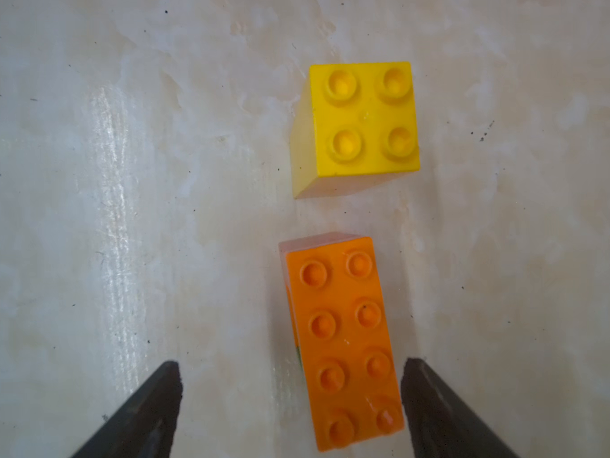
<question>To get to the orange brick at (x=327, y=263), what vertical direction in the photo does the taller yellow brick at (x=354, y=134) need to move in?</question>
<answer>down</answer>
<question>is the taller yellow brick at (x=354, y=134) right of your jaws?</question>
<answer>yes</answer>
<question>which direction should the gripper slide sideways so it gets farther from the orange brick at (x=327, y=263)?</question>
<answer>left</answer>
